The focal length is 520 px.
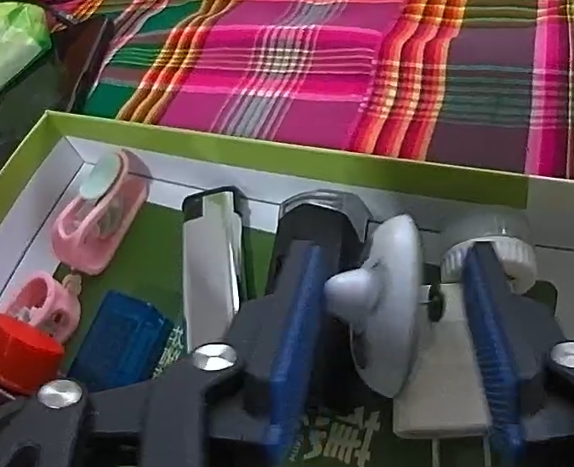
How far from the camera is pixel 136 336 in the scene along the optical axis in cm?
16.3

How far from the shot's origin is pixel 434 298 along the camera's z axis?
13.1cm

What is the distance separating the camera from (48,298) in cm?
17.8

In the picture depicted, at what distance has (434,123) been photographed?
192 mm

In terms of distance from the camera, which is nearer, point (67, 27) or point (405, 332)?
point (405, 332)

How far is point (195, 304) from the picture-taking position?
0.167m

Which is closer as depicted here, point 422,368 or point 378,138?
point 422,368

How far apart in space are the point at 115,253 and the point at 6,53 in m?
0.177

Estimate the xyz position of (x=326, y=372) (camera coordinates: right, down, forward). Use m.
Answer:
(0.010, 0.038, 0.139)

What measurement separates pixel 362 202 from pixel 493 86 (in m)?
0.080

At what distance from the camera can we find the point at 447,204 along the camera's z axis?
0.148 meters

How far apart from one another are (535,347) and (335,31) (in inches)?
7.46

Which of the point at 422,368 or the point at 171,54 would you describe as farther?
the point at 171,54

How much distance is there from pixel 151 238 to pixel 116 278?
21 millimetres

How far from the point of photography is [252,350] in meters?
0.085

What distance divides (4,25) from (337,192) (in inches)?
10.00

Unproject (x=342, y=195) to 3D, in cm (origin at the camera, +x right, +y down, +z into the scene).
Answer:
(1.7, -1.2, 16.0)

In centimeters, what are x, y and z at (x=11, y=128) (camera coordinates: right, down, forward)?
(-16.4, -5.2, 27.3)

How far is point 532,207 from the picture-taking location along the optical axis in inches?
5.26

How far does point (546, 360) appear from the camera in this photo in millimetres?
75

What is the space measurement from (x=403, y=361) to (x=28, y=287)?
14.4 cm

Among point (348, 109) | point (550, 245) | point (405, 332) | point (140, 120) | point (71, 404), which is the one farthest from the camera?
point (140, 120)

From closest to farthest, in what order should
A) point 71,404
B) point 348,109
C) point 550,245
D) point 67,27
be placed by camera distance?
1. point 71,404
2. point 550,245
3. point 348,109
4. point 67,27
